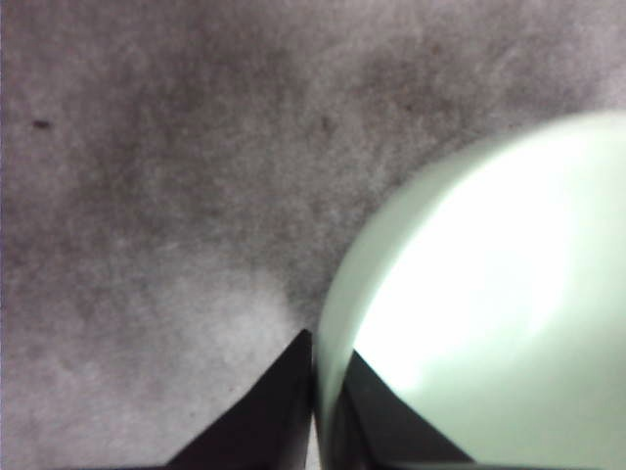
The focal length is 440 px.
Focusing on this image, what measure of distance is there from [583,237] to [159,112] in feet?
0.444

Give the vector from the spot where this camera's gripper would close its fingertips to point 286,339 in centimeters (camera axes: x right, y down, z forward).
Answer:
(-1.2, 0.4, 2.3)

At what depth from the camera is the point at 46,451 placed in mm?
129

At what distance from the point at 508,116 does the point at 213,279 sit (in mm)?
110

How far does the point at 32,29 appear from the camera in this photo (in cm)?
10.1

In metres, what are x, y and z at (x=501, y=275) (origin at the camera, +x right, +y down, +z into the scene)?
(0.061, 0.014, 0.150)

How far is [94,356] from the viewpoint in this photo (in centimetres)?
12.6

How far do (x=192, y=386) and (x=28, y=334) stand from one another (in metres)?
0.047

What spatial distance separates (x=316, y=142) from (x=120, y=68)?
0.054 meters

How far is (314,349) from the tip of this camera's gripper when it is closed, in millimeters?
12

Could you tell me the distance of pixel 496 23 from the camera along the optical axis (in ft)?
0.457

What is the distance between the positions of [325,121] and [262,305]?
60 millimetres

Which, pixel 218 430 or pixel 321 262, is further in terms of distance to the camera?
pixel 321 262

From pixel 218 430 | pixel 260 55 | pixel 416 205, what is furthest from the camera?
pixel 260 55

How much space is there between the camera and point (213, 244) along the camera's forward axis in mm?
129

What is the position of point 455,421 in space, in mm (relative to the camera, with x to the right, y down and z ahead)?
(45, 62, 149)

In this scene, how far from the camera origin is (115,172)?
115 millimetres

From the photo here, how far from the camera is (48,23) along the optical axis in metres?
0.102

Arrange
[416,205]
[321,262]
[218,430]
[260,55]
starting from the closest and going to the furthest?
[218,430], [416,205], [260,55], [321,262]

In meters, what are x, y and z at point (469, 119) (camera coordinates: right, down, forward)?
(0.049, -0.038, 0.146)

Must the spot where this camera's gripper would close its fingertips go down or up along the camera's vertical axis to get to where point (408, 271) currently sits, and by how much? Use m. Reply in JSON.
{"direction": "up", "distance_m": 0.018}

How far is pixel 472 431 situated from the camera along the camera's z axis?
149mm

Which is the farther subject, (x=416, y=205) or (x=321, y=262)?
(x=321, y=262)

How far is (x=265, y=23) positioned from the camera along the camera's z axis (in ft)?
0.385

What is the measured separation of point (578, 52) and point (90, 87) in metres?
0.153

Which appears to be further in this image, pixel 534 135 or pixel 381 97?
pixel 381 97

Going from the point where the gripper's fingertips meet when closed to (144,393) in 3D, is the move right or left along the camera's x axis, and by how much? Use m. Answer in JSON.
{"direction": "left", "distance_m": 0.054}
